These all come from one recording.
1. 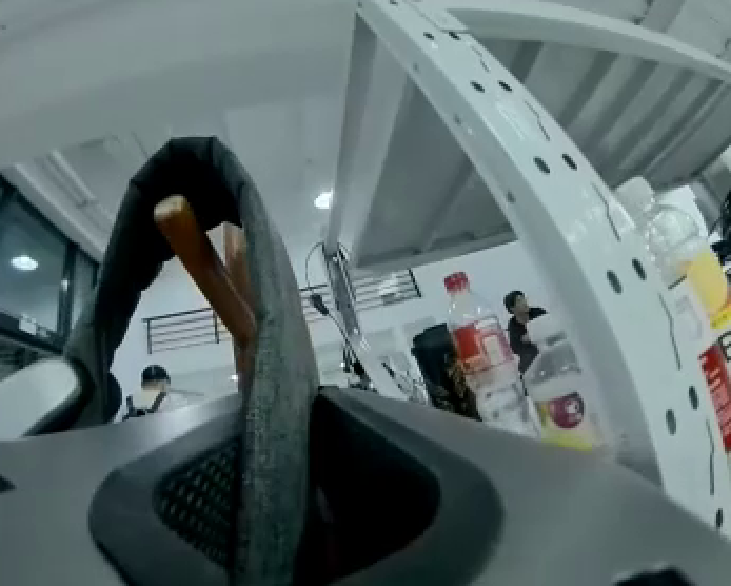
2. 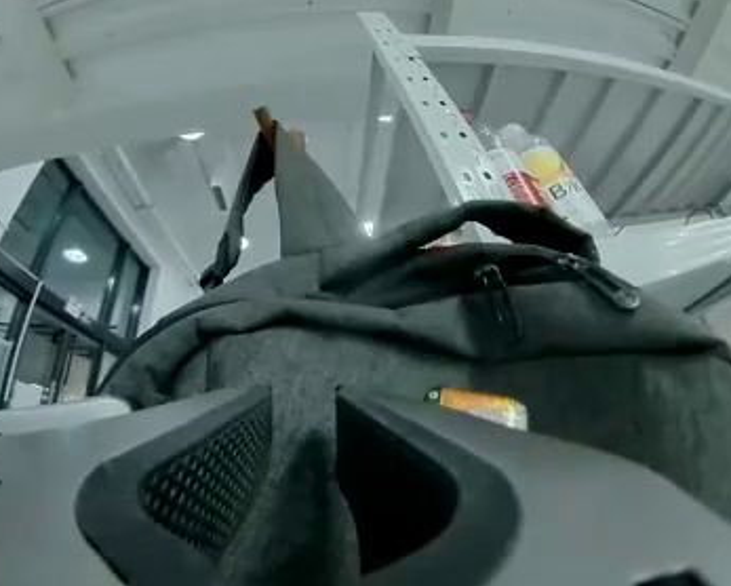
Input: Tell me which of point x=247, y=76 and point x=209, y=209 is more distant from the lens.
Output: point x=209, y=209
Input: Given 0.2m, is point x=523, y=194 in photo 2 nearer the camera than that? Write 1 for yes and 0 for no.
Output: 0
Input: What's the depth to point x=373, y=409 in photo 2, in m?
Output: 0.10m
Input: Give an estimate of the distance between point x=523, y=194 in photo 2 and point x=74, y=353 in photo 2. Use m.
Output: 4.96m
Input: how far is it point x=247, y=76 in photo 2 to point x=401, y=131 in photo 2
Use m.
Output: 0.97m
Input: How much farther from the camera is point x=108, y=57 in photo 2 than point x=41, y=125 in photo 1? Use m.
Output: 0.23m
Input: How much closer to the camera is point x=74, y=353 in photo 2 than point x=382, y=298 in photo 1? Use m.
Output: 1.84m
